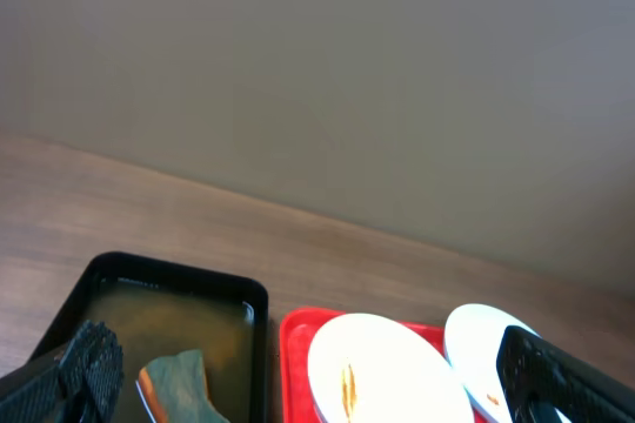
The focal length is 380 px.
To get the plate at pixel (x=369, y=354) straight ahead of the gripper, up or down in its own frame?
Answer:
Down
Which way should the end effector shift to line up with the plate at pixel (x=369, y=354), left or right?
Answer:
Right
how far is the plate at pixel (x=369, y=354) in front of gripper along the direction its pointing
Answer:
25.6 centimetres
